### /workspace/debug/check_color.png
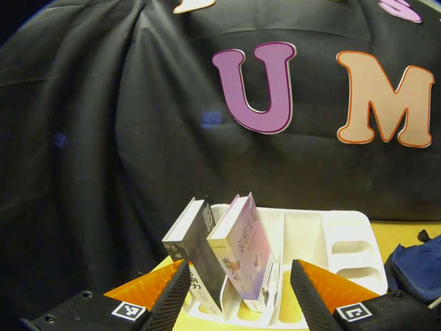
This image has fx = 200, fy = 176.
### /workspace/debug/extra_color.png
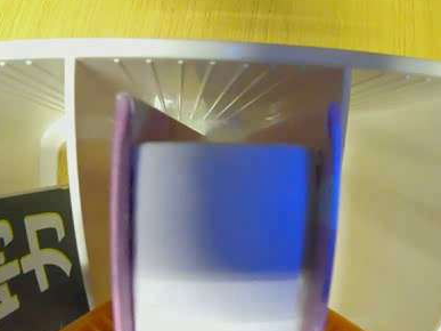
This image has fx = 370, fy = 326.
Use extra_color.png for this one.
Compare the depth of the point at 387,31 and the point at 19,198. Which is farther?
the point at 387,31
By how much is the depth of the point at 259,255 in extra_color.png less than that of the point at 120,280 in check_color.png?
547 millimetres
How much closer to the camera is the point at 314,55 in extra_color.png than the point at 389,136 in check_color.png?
289 millimetres
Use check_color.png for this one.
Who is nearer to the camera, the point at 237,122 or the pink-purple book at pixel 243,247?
the pink-purple book at pixel 243,247
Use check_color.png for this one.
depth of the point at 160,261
748 millimetres
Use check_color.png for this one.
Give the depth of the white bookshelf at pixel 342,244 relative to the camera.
265 millimetres
